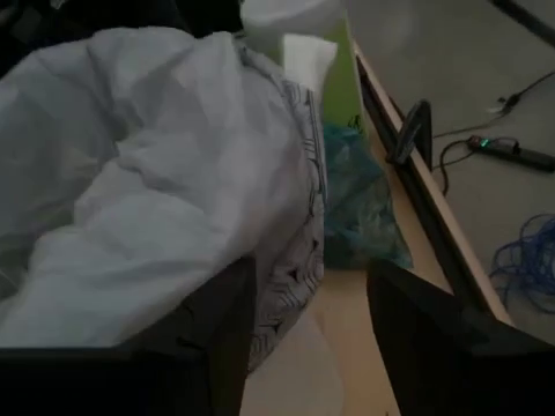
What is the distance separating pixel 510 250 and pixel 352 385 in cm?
94.5

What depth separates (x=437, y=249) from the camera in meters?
0.382

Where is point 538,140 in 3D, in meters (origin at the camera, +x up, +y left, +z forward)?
(0.226, -0.874, 1.258)

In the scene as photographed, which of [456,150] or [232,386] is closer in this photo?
[232,386]

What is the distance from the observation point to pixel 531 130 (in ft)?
4.234

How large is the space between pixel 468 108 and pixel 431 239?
1260mm

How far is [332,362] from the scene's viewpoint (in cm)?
34.8

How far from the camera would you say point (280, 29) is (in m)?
0.357

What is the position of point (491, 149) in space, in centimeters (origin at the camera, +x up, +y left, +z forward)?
(19.7, -72.4, 126.8)

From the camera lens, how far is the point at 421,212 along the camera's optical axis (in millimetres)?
413

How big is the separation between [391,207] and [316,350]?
0.552 ft

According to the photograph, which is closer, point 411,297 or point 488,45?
point 411,297

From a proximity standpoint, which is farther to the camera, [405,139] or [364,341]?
[405,139]

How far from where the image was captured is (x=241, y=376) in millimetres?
87

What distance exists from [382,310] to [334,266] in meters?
0.314

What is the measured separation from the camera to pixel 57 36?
22.5 centimetres

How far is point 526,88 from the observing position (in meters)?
1.410
